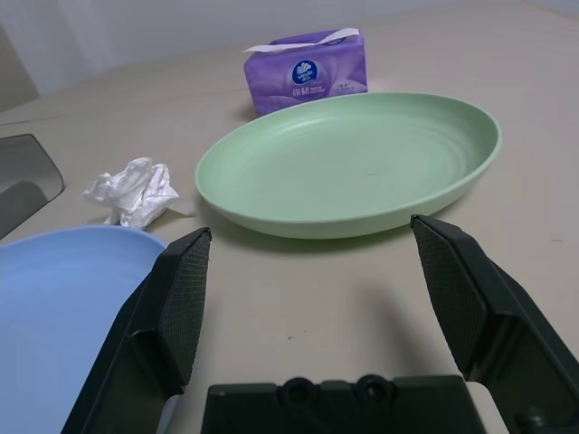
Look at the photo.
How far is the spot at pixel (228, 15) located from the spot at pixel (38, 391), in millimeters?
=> 964 millimeters.
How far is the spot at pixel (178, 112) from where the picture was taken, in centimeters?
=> 47.1 centimeters.
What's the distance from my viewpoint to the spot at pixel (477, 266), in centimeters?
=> 8.8 centimeters.
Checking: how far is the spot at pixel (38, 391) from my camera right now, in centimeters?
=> 14.6 centimeters.
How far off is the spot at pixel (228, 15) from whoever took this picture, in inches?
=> 35.8 inches.
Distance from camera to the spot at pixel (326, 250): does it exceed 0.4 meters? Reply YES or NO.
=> NO.
